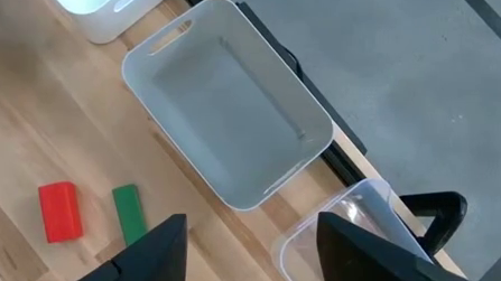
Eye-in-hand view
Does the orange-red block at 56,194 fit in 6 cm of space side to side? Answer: Yes
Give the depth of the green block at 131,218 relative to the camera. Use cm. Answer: 39.6 cm
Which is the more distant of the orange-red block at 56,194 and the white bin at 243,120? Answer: The white bin
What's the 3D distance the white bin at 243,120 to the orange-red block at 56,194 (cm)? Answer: 22.4 cm
